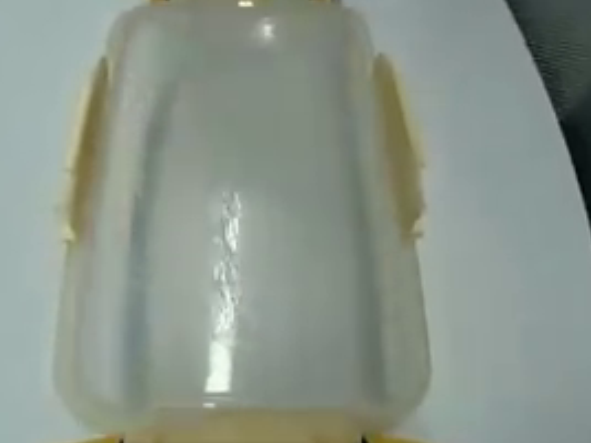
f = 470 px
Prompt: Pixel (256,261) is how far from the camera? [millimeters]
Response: I'd estimate 181 millimeters.

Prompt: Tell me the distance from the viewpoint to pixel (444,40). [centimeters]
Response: 27.7 centimeters, roughly.

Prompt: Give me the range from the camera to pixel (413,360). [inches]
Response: The depth is 7.2 inches.

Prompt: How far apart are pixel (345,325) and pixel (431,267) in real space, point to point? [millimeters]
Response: Looks like 60 millimeters.

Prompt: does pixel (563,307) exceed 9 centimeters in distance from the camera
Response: Yes

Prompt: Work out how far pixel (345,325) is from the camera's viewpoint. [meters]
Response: Somewhere near 0.179 meters.

